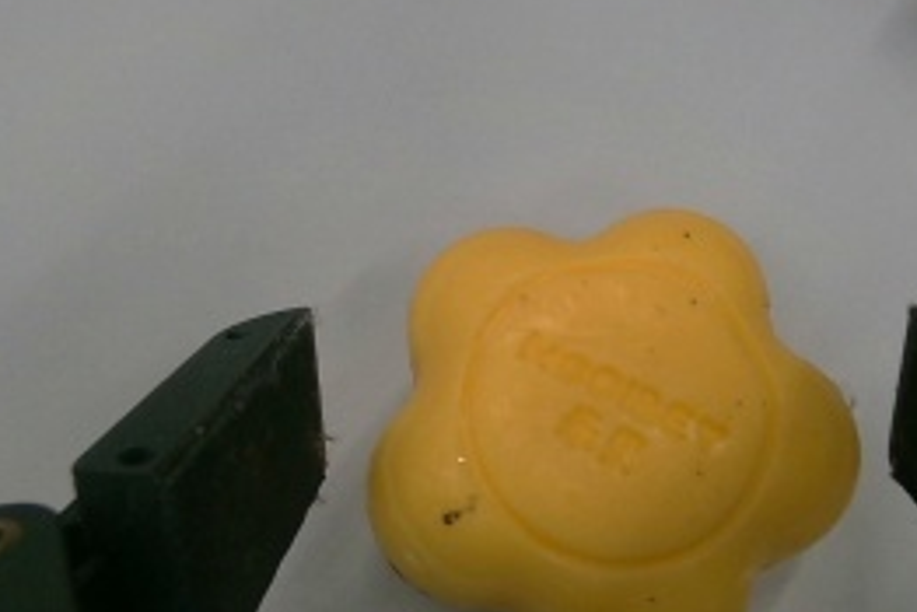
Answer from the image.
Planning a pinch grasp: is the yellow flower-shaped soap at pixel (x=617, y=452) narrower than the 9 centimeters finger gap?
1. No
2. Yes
2
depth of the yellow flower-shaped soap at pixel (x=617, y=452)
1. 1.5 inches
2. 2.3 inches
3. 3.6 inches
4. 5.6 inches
3
